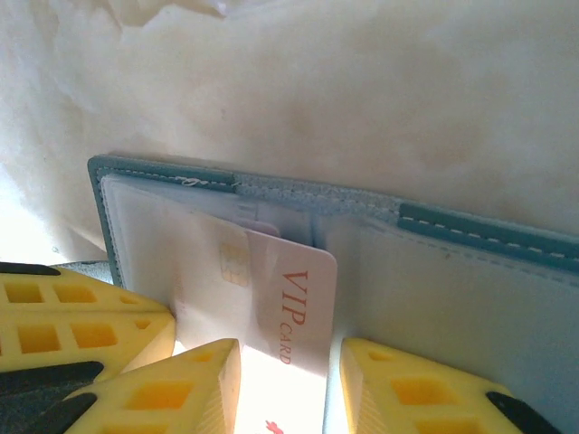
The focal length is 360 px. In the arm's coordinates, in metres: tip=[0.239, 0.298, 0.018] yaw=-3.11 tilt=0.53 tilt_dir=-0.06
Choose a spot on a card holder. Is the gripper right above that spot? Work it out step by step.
Card holder: pixel (471, 293)
Spot straight below the gripper: (292, 355)
Gap right in the image ~ 0.037 m
Gap up in the image ~ 0.029 m
Image right, in the arm's axes = (cos(yaw), sin(yaw)) = (cos(-3.11), sin(-3.11)) = (-1.000, -0.032)
Image up, in the arm's axes = (-sin(yaw), cos(yaw)) = (0.032, -1.000)
Move = gap right * image right + gap up * image up = 0.037 * (-1.000, -0.032) + 0.029 * (0.032, -1.000) = (-0.036, -0.030) m
New position = tip + move = (0.239, 0.298) + (-0.036, -0.030) = (0.203, 0.268) m
Length of the move = sqrt((-0.036)**2 + (-0.030)**2) = 0.047 m
Lined up (within 0.02 m)? 0.047 >= 0.02, so no
